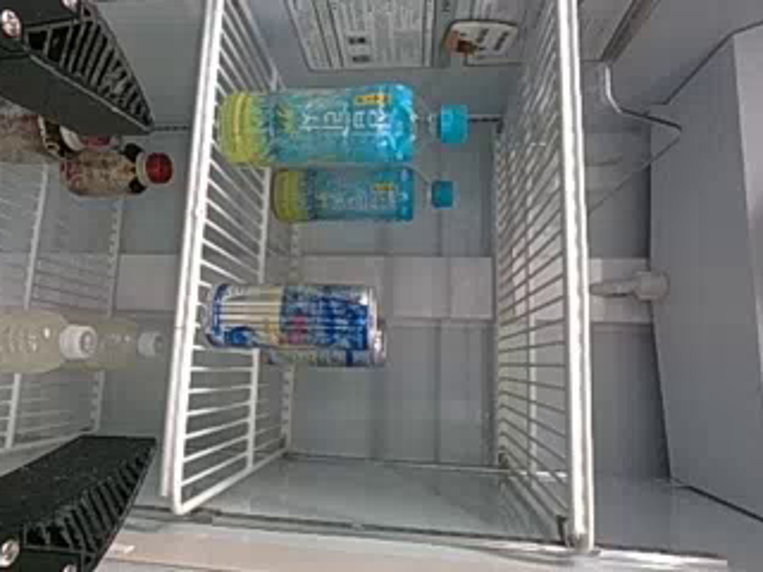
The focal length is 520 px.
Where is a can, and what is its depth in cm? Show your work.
Position in the image: (268, 315)
Edges: (206, 314), (375, 317)
Span in the image = √((375 - 206)² + (317 - 314)²) = 169 px
Physical span ≈ 13.2 cm
Distance = focal length × physical span / span in the image = 520 × 13.2 / 169 = 40.6 cm
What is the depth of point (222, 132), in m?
0.435
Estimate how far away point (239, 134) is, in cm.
43.2
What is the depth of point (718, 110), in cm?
53.0
